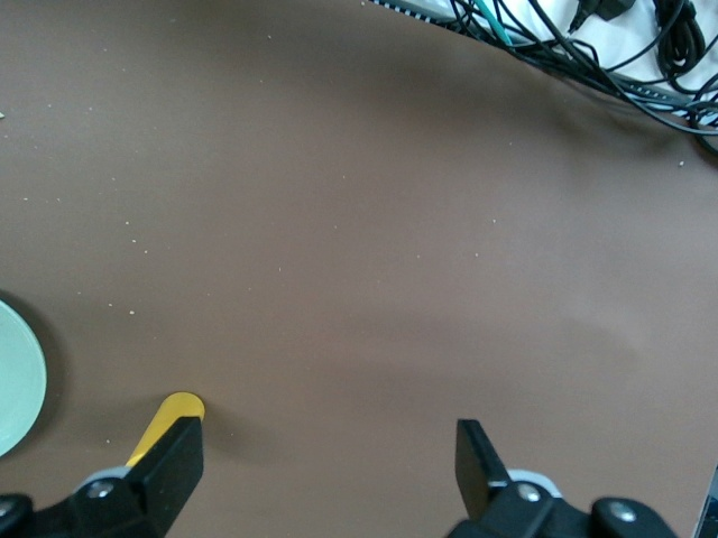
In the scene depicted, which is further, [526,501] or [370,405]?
[370,405]

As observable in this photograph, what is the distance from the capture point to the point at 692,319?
0.586m

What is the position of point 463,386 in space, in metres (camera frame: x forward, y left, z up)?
(0.538, -0.126, -0.143)

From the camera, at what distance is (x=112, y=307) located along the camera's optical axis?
46.0 centimetres

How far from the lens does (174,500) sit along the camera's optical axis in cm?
12.8

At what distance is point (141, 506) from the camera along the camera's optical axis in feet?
0.364

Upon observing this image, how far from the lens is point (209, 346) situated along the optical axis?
48.1cm

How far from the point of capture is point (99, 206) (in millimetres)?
446

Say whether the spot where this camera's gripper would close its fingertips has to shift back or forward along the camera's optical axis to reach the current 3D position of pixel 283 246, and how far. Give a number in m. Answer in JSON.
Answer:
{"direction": "forward", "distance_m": 0.318}

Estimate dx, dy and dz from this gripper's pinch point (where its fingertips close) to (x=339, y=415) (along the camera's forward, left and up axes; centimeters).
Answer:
(35.1, 1.6, -11.1)

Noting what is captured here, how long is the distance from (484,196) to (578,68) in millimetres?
189

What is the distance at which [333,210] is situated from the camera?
0.487 m

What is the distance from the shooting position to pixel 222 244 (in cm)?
47.1

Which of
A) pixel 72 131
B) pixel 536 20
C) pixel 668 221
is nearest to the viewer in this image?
pixel 72 131

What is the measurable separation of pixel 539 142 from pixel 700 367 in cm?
39.4

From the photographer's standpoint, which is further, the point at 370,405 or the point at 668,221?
the point at 668,221

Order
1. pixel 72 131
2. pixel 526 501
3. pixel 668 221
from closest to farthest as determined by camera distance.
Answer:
pixel 526 501
pixel 72 131
pixel 668 221

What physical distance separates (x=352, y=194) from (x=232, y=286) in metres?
0.168

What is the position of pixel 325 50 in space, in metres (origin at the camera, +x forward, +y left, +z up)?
(0.467, 0.039, 0.239)

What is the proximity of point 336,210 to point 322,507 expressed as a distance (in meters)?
0.358

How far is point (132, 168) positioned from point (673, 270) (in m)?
0.673

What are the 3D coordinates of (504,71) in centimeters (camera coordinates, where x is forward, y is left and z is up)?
(50.4, -16.6, 23.4)

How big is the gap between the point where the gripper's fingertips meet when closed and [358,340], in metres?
0.346

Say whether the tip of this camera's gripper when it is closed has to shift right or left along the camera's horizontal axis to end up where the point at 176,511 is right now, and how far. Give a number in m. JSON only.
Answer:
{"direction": "left", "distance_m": 0.046}

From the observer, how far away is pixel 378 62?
1.568 ft

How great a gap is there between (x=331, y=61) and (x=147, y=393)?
1.370ft
